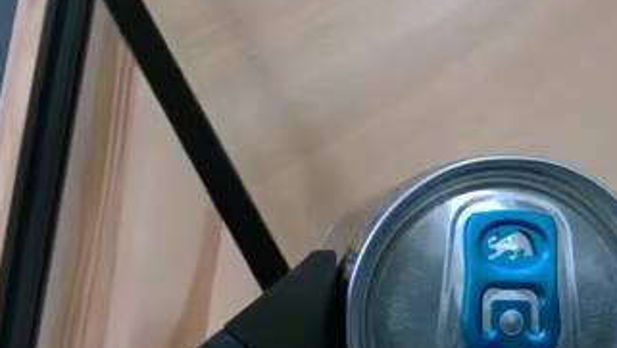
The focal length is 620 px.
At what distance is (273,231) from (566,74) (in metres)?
0.126

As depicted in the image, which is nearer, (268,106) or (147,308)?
(268,106)

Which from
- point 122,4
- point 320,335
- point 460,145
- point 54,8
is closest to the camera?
point 320,335

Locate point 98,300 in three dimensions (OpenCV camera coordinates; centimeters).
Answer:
(-12.2, 7.5, 38.0)

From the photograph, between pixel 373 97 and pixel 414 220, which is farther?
pixel 373 97

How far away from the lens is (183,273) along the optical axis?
0.380 metres

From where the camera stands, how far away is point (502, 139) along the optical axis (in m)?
0.230

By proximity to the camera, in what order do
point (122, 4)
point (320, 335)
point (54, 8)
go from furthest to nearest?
1. point (54, 8)
2. point (122, 4)
3. point (320, 335)

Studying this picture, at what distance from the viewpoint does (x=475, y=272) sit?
94mm

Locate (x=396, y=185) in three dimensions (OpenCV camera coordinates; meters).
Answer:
(0.033, 0.004, 0.230)

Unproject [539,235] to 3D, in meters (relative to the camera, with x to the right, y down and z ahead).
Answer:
(0.036, 0.010, 0.095)

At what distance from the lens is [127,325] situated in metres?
0.378

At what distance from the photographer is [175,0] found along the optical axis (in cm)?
23.7

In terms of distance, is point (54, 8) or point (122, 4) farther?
point (54, 8)

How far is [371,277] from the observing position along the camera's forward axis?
9.6cm

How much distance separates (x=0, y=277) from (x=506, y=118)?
0.969 feet

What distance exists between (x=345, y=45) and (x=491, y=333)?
16.0 centimetres

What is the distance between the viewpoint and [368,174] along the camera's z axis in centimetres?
23.1

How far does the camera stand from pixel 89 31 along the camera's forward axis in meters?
0.388

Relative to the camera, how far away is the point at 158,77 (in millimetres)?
204

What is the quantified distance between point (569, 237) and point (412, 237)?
0.081 ft

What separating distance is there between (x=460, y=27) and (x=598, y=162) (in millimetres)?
74

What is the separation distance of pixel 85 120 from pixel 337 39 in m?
0.211
